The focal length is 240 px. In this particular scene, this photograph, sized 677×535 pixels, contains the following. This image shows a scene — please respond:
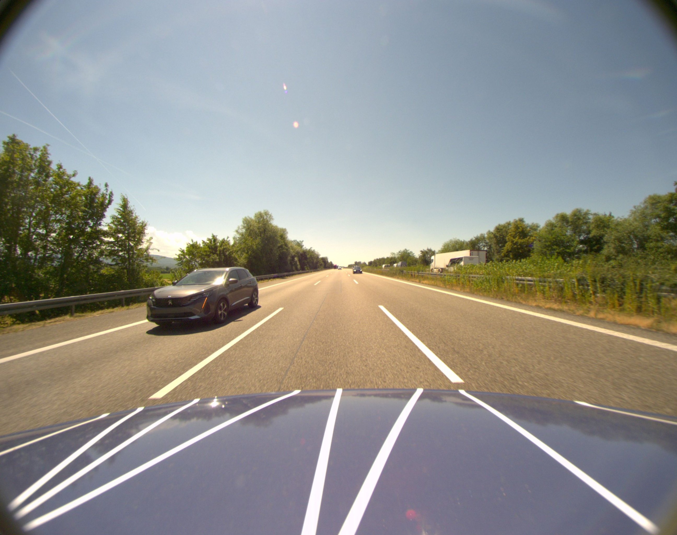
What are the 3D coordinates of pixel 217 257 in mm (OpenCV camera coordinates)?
(-13849, -1442, 26958)

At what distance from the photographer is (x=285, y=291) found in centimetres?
1659

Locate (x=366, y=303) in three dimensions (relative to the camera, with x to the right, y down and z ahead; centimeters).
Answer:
(117, 144, 1034)

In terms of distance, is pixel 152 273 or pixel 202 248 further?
pixel 202 248

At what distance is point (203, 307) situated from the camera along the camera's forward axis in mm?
6251

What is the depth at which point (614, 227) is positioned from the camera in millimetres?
26729

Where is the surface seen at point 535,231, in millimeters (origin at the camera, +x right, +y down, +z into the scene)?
(33741, -6685, 40941)

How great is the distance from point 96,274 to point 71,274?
0.87 metres

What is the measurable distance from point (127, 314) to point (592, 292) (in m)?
16.6

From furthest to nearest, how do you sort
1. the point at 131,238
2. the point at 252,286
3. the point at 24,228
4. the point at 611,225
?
the point at 611,225
the point at 131,238
the point at 24,228
the point at 252,286

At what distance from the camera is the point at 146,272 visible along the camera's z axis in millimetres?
16055

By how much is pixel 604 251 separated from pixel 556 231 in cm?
544

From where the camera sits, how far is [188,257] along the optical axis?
2366 cm

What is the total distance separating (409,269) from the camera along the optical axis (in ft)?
91.6

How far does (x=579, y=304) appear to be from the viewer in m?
7.03

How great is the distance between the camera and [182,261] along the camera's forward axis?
2336 centimetres

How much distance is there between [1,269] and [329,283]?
18539mm

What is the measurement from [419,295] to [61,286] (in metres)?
17.7

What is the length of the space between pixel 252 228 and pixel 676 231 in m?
46.9

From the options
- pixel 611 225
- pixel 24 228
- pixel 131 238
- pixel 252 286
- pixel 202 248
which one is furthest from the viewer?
pixel 611 225

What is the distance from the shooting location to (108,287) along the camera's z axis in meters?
13.2

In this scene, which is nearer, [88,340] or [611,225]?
[88,340]
